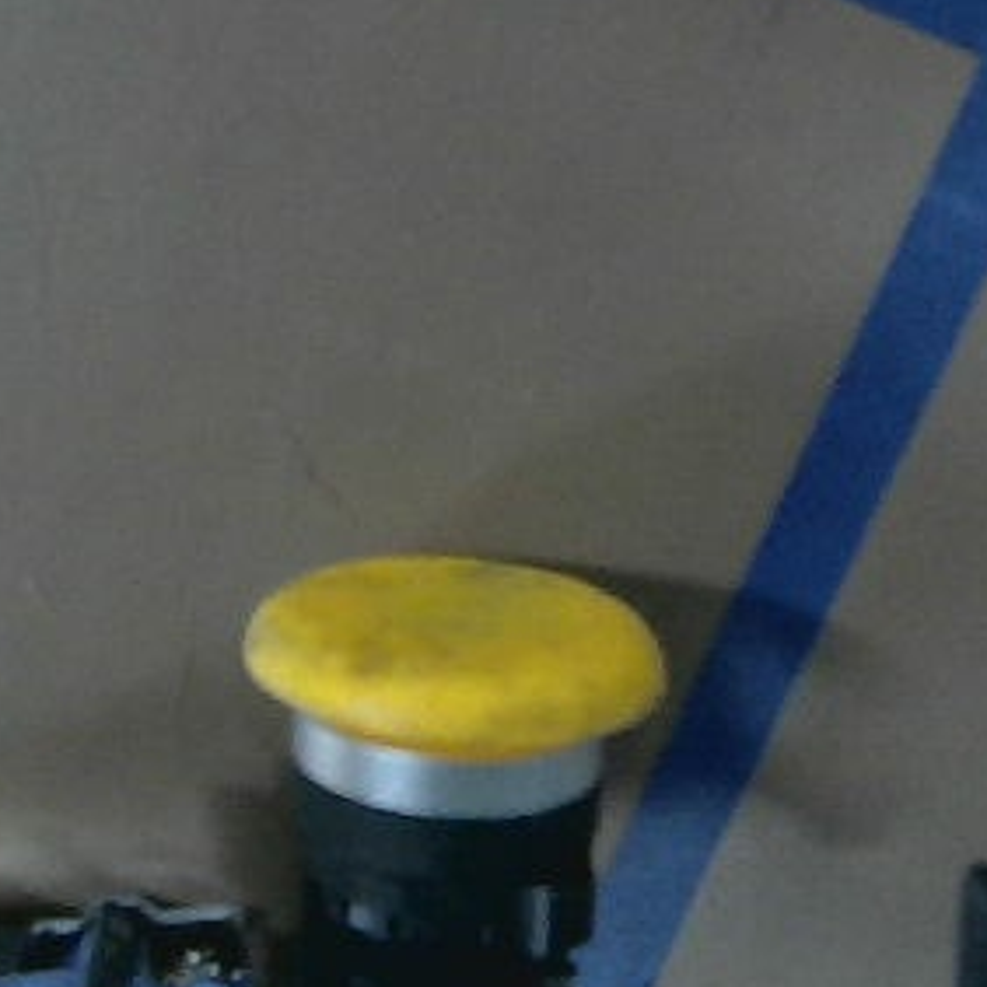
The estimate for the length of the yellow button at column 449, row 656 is 38 mm.
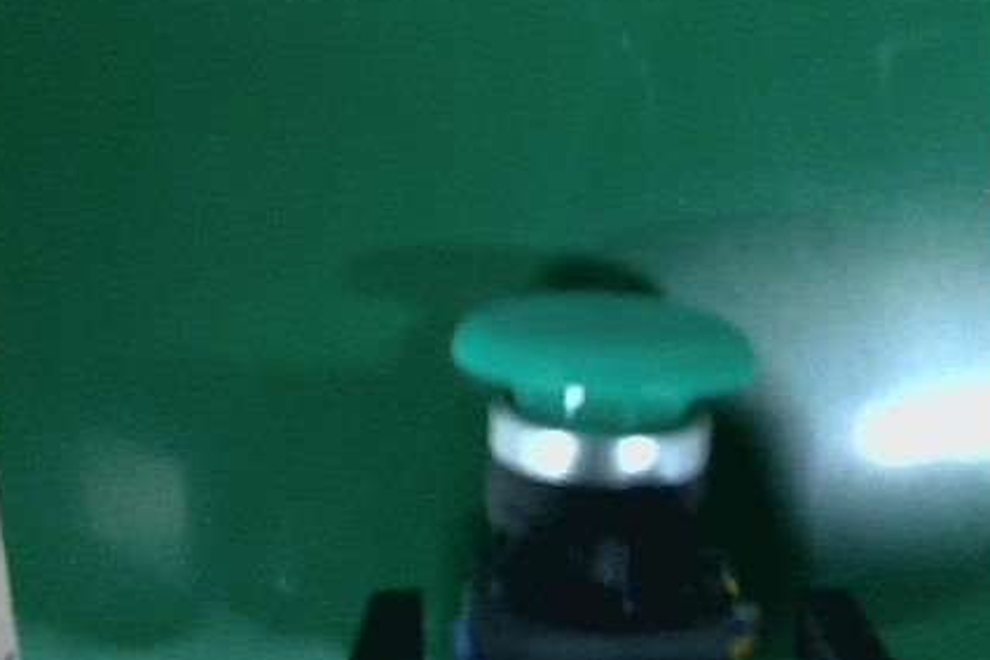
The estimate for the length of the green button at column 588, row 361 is 40 mm.
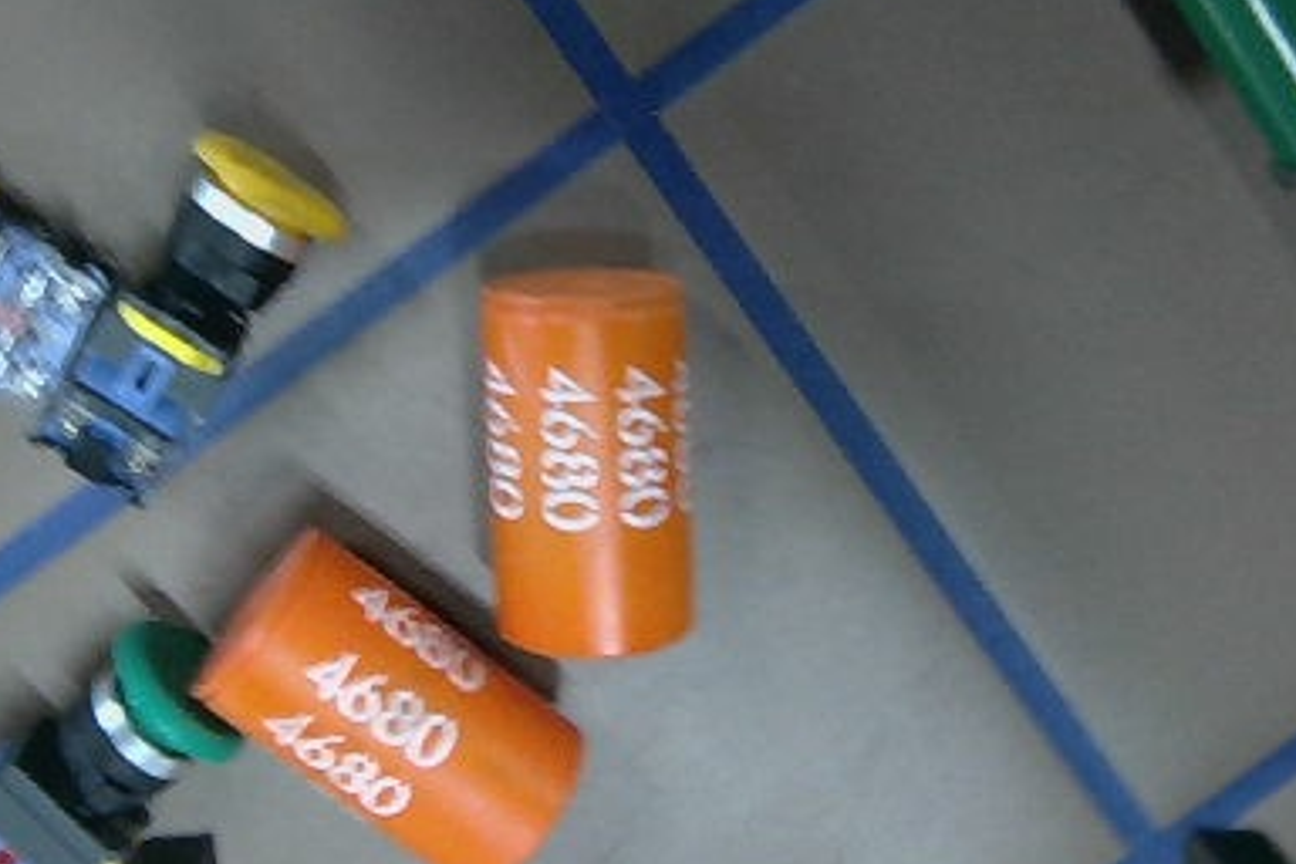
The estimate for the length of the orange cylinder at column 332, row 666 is 83 mm.
